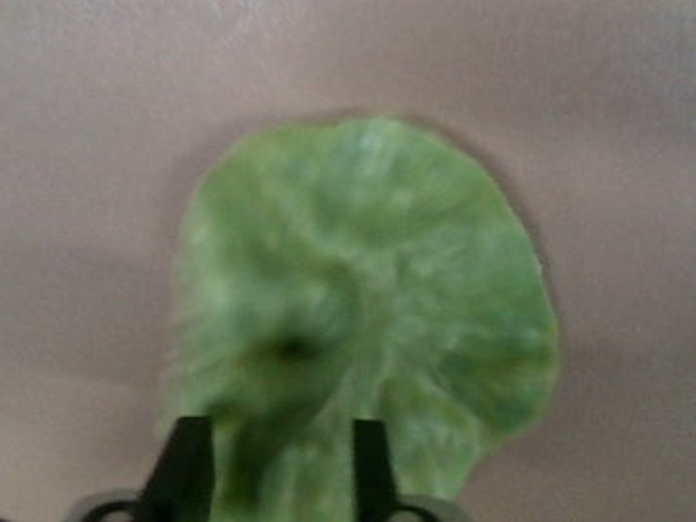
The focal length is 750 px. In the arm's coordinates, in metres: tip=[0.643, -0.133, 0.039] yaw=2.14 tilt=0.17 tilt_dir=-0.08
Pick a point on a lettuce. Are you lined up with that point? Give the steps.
Lettuce: at (369, 309)
Going straight down, the gripper lands at: (289, 447)
Offset right in the picture ≈ 0.019 m
Offset up in the picture ≈ 0.030 m
Picture right, in the arm's axes = (cos(yaw), sin(yaw)) = (cos(2.14), sin(2.14)) = (-0.539, 0.842)
Picture up, in the arm's axes = (-sin(yaw), cos(yaw)) = (-0.842, -0.539)
Move = offset right * picture right + offset up * picture up = 0.019 * (-0.539, 0.842) + 0.030 * (-0.842, -0.539) = (-0.036, 0.000) m
New position = tip + move = (0.643, -0.133) + (-0.036, 0.000) = (0.607, -0.133) m
Distance to move = sqrt((-0.036)^2 + 0.000^2) = 0.036 m
Lined up (within 0.02 m)? 0.036 >= 0.02, so no
